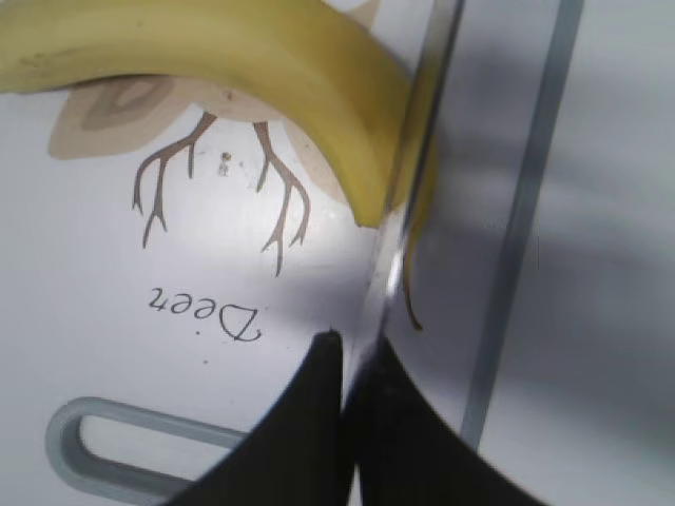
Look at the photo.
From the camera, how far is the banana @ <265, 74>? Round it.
Its depth is about 6 inches.

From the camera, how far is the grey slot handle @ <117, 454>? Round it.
Its depth is about 8 inches.

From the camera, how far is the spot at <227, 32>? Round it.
Its depth is about 5 inches.

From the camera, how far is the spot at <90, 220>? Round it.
Its depth is about 7 inches.

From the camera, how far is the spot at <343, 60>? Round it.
Its depth is about 6 inches.

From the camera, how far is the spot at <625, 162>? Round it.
Its depth is about 7 inches.

